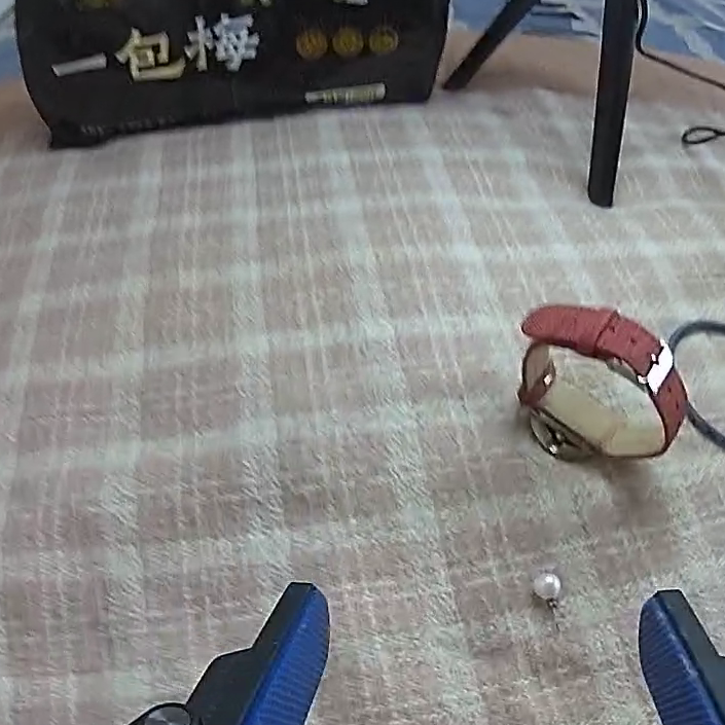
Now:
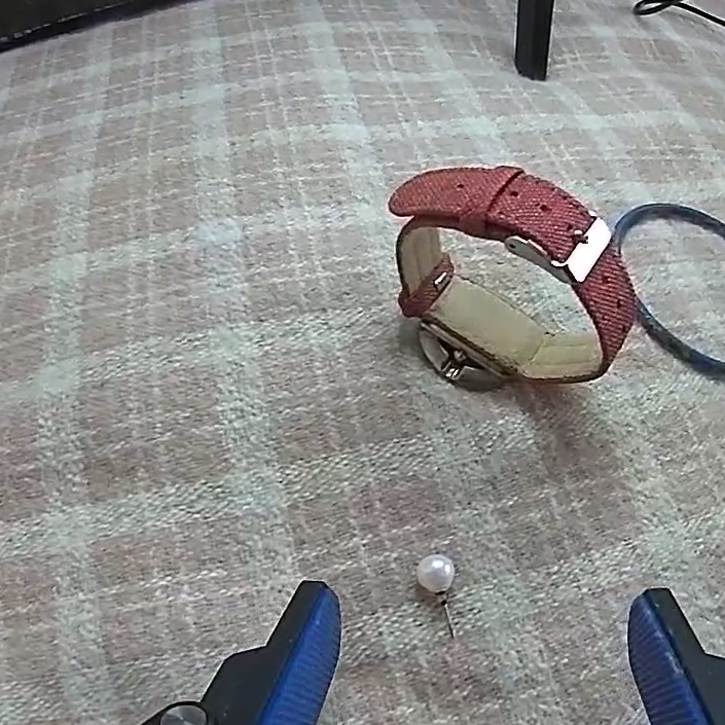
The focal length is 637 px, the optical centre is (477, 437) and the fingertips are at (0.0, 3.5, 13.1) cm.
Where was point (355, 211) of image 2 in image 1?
[477, 320]
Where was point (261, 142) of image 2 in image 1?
[400, 256]
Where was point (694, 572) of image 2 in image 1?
[722, 594]
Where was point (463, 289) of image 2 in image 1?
[562, 387]
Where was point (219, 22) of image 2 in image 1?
[344, 137]
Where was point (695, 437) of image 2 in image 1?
[724, 500]
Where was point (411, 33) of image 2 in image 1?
[505, 161]
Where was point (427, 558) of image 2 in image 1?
[541, 576]
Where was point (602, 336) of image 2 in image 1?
[665, 428]
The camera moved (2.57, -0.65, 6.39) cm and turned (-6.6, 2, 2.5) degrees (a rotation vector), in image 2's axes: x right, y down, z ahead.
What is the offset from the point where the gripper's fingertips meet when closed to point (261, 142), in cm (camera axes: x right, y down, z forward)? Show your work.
Match in image 1: (400, 256)
Lens distortion: too large to triangulate
Estimated depth ~ 18.8 cm
Right of the camera ~ -7.2 cm
Down from the camera ~ -9.9 cm
From the fingertips = (right, down, depth) - fingertips = (-7.2, -9.9, 18.8) - (0.0, 3.5, 13.1) = (-7.2, -13.4, 5.7) cm
If I closed now, would that point be between the fingertips? no
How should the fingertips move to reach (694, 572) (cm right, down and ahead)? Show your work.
Match in image 1: (722, 594)
Lens distortion: too large to triangulate
Estimated depth ~ 15.2 cm
Right of the camera ~ 5.5 cm
Down from the camera ~ 3.4 cm
From the fingertips = (right, down, depth) - fingertips = (5.5, 3.4, 15.2) - (0.0, 3.5, 13.1) = (5.5, -0.1, 2.1) cm
If I closed now, would that point be between the fingertips? no
